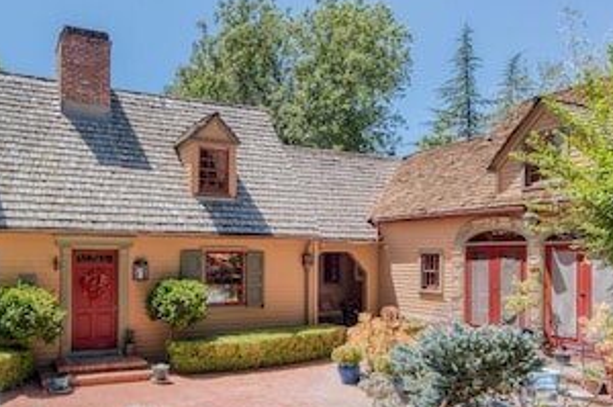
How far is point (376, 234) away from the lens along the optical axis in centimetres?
1700

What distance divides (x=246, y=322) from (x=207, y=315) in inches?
49.4

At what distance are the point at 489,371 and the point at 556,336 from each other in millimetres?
6354

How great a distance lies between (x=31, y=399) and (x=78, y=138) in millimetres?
6658

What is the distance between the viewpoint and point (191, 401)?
9.60 meters

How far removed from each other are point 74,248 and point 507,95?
1214 inches

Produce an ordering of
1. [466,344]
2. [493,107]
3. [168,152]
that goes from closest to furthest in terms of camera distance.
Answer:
[466,344]
[168,152]
[493,107]

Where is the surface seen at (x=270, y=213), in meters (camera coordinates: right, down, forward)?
(-1.06, 0.32, 14.75)

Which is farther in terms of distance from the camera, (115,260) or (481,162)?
(481,162)

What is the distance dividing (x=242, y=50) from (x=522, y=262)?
20.7m

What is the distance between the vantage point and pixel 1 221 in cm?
1063

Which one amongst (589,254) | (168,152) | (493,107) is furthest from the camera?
(493,107)

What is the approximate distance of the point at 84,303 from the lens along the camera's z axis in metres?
11.7

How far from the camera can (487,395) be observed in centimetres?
730

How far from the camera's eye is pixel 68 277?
11.4 m

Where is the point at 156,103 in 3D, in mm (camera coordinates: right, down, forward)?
(-4362, -2812, 15247)

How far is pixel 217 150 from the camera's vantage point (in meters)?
14.4

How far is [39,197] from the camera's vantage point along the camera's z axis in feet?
37.6

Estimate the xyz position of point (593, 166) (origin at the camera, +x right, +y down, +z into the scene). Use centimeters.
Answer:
(466, -55, 963)

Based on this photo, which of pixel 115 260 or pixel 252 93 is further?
pixel 252 93

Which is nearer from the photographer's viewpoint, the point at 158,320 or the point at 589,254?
the point at 589,254

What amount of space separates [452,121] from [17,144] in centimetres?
2924

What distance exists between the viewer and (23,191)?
37.3ft
